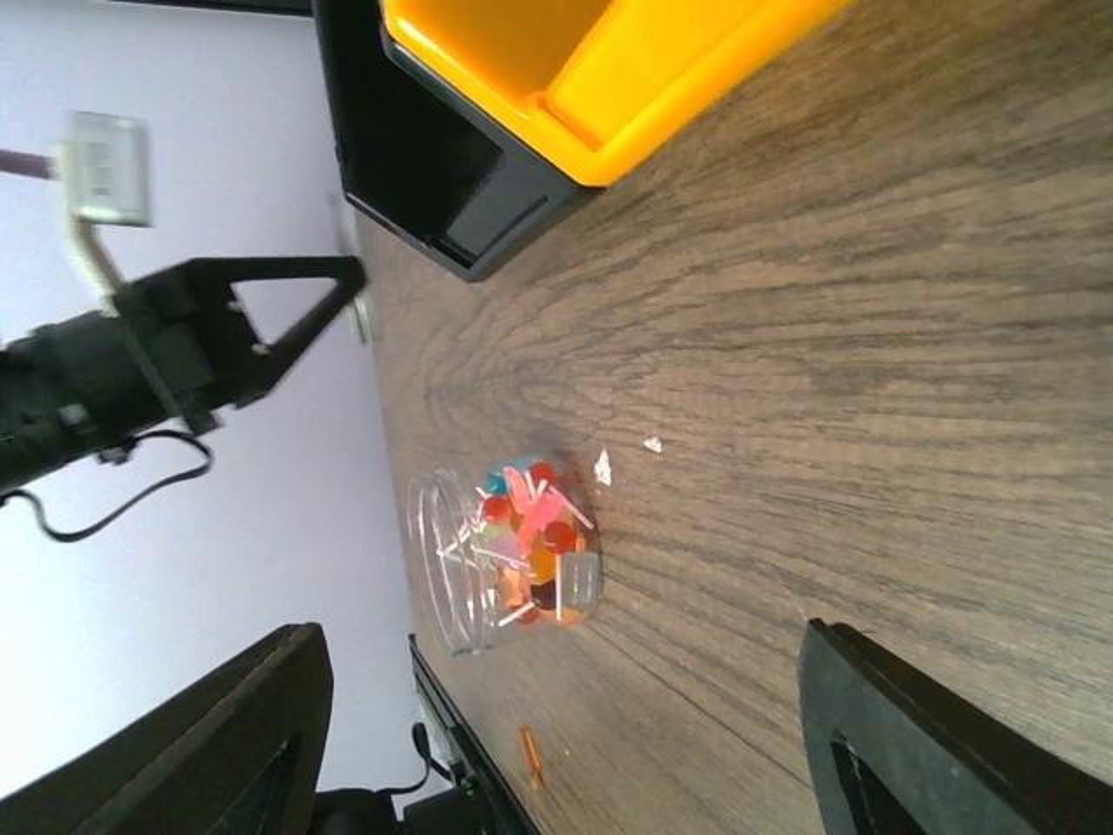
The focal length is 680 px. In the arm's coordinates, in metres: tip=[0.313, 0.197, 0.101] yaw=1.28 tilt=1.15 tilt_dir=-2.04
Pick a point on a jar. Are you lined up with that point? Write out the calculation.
Jar: pixel (508, 538)
Spot straight below the gripper: (986, 542)
Gap right in the image ≈ -0.184 m
Gap up in the image ≈ -0.074 m
Image right, in the arm's axes = (cos(yaw), sin(yaw)) = (cos(1.28), sin(1.28)) = (0.287, 0.958)
Image up, in the arm's axes = (-sin(yaw), cos(yaw)) = (-0.958, 0.287)
Move = gap right · image right + gap up · image up = -0.184 · (0.287, 0.958) + (-0.074) · (-0.958, 0.287) = (0.018, -0.198) m
Goal = tip + move = (0.313, 0.197) + (0.018, -0.198) = (0.331, -0.001) m
Distance to move = √(0.018² + (-0.198)²) = 0.199 m
Lined up (within 0.02 m)? 0.199 ≥ 0.02, so no
